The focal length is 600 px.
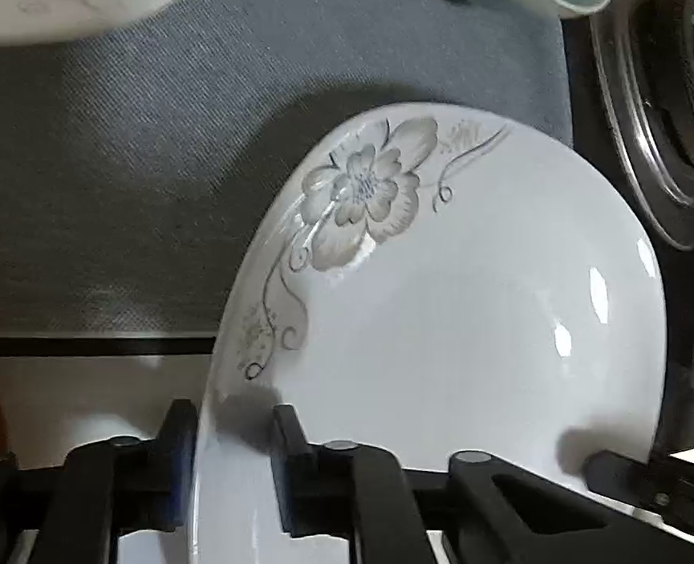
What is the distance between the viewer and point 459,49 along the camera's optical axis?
215mm

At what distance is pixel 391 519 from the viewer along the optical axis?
0.080 metres

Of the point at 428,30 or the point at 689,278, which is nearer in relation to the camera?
the point at 428,30

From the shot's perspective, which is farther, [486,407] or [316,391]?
[486,407]

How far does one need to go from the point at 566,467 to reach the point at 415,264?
0.121m

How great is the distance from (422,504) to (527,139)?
0.412 feet

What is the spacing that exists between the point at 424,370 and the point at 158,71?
0.119 m

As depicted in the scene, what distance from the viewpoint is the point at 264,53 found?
16.5 cm

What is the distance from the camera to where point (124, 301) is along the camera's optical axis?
0.143 metres

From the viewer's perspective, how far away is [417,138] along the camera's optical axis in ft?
0.548

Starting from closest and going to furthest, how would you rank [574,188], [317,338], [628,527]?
[628,527]
[317,338]
[574,188]

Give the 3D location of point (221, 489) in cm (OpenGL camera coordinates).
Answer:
(-3.0, -5.2, -14.2)

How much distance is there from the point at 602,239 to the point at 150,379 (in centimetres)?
16.4

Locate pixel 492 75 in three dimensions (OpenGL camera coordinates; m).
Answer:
(0.061, 0.082, -0.227)

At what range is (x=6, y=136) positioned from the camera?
0.407ft

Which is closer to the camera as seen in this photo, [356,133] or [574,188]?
[356,133]

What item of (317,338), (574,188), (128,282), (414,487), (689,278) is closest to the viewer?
(414,487)

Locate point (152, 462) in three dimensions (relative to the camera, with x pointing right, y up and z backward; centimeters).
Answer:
(-3.4, -3.3, -10.1)

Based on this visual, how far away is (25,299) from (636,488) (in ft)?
0.807

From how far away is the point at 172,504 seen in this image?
96 mm

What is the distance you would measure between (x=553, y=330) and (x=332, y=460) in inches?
5.41

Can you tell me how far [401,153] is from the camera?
0.166 meters

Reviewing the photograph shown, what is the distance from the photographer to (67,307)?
0.443 feet
